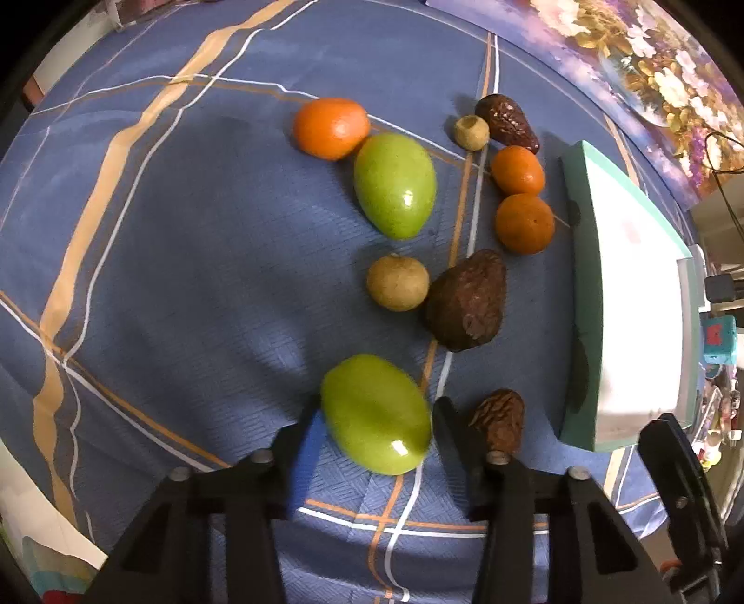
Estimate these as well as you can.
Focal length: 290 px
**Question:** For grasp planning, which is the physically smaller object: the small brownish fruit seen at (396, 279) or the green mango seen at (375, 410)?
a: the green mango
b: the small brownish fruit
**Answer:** b

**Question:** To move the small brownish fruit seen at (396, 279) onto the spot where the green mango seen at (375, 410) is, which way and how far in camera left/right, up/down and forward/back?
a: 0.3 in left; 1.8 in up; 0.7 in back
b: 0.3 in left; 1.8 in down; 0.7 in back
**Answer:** b

